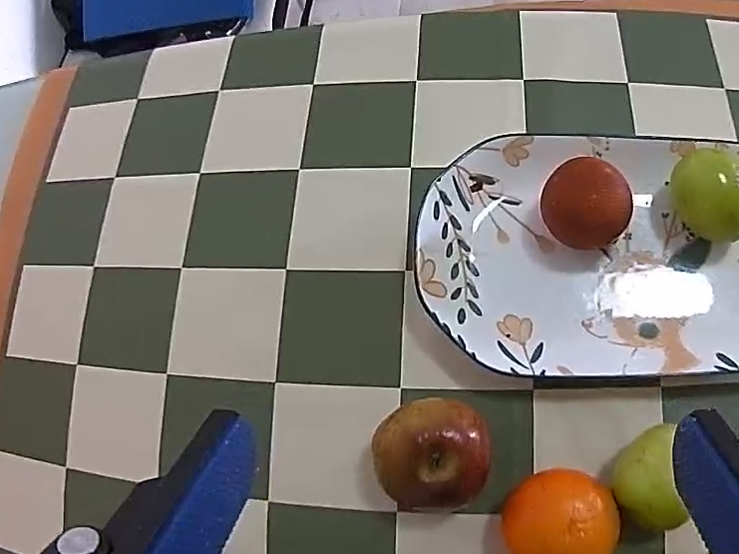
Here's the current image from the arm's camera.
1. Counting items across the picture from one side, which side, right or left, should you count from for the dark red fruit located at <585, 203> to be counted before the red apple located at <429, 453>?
Right
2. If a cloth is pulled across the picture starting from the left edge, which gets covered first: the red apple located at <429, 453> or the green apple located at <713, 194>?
The red apple
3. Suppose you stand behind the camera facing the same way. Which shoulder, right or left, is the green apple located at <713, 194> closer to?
Right
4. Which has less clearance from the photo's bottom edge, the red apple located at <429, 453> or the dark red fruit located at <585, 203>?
The red apple
